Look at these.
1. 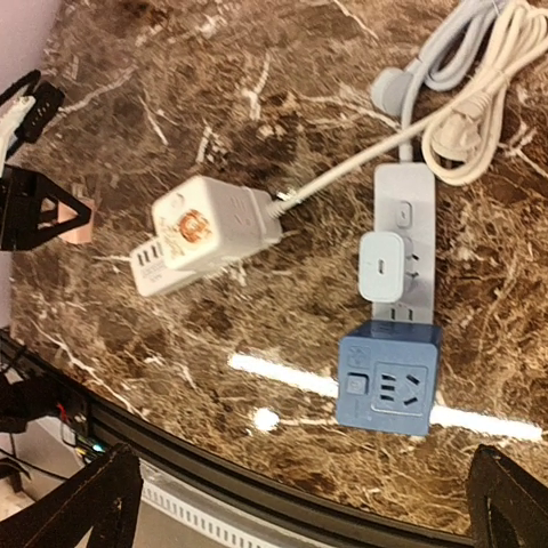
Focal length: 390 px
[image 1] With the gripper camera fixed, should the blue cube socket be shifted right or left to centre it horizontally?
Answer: left
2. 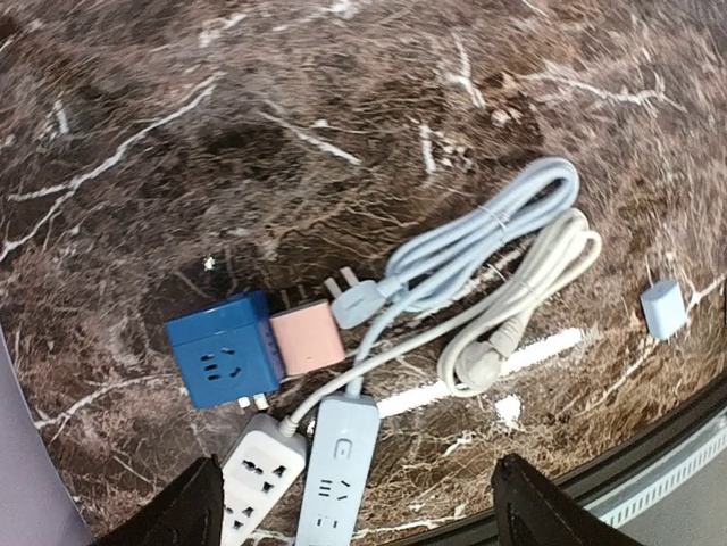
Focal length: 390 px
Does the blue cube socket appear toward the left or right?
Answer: left
